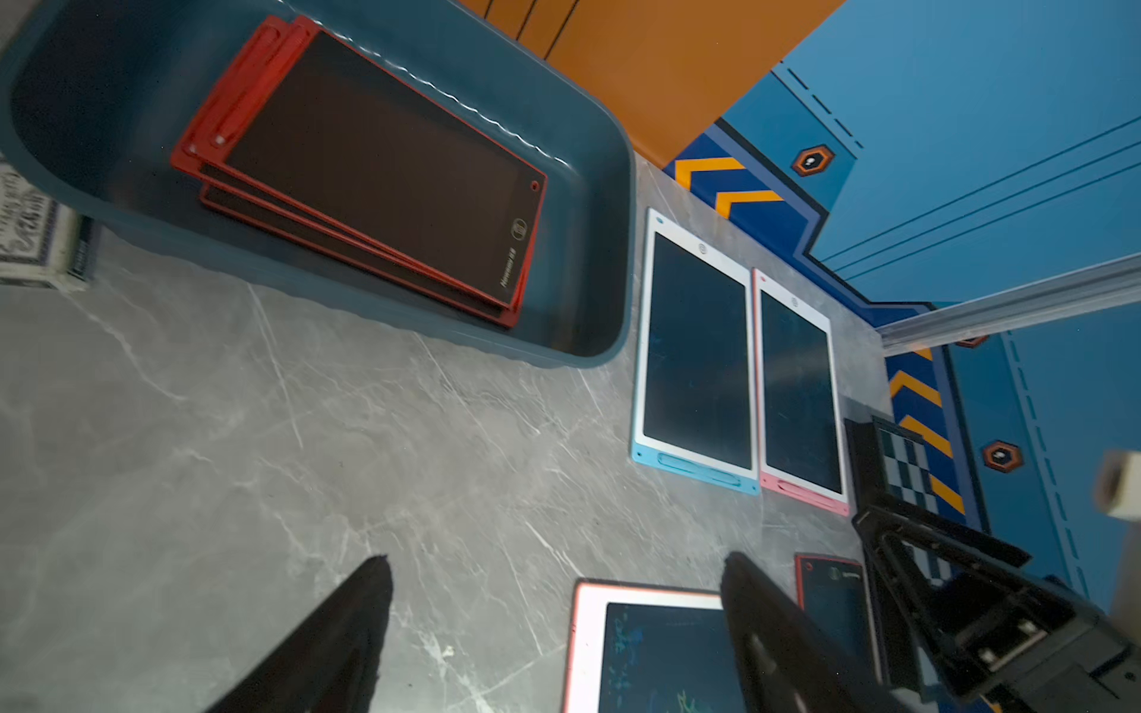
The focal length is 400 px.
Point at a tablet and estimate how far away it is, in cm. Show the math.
Location: (695, 392)
Endpoints: (694, 478), (707, 245)
Size in pixels = √((707 - 694)² + (478 - 245)²) = 233 px
Physical size ≈ 27.7 cm
Distance = focal length × physical size / size in pixels = 400 × 27.7 / 233 = 47.6 cm
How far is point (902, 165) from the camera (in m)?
0.491
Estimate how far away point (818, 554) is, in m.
0.487
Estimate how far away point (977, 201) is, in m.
0.517
